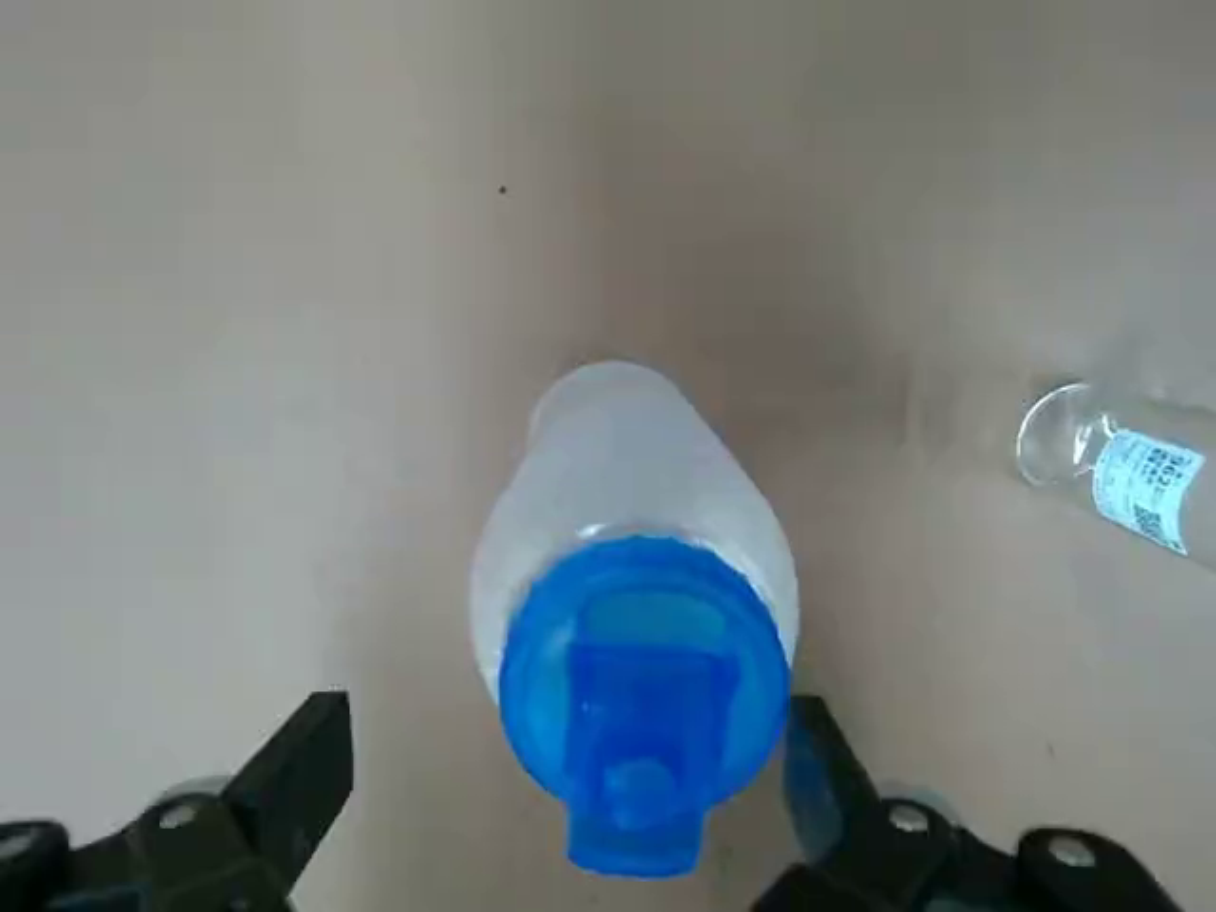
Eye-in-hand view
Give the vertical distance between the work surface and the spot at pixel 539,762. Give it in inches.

10.2 in

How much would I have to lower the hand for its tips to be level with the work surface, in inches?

9.4 in

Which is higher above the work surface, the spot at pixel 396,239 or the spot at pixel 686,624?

the spot at pixel 686,624

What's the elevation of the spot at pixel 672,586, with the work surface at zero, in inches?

10.1 in

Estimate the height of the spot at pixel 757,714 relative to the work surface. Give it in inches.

10.2 in

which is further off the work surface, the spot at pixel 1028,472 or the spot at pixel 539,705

the spot at pixel 539,705

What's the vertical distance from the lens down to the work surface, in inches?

14.9 in

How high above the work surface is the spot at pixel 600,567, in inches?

9.9 in

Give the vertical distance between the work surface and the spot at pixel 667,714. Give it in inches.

10.5 in

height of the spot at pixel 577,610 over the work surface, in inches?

10.1 in

